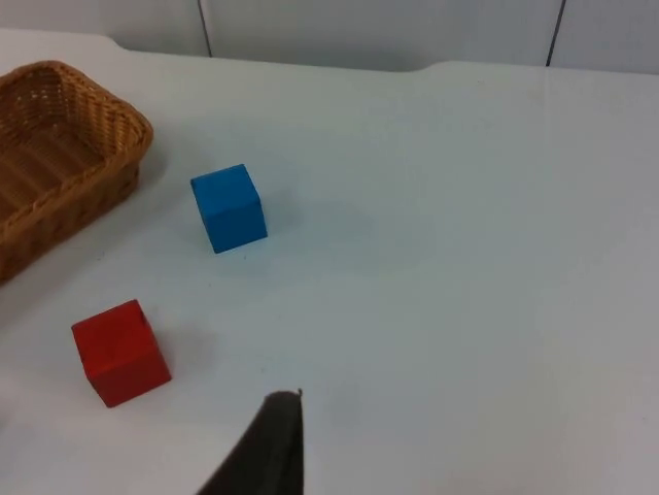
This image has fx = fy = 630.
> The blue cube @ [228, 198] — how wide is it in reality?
0.049 m
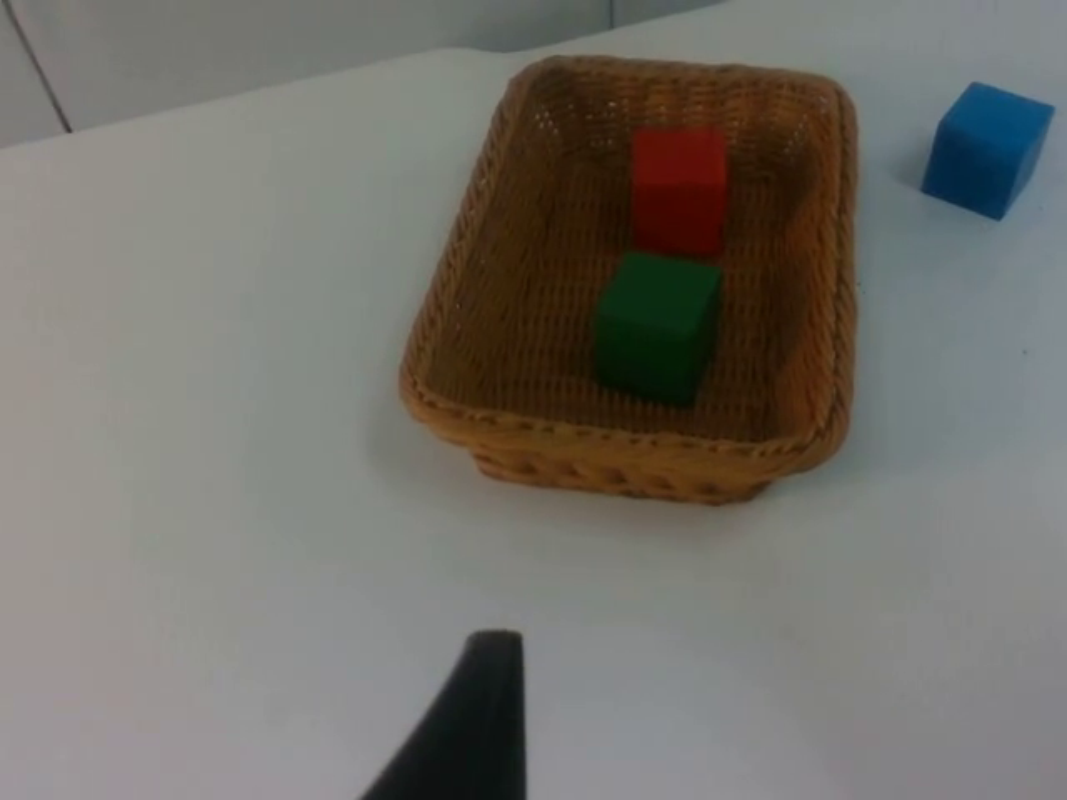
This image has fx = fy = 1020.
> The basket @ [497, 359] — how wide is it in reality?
0.195 m
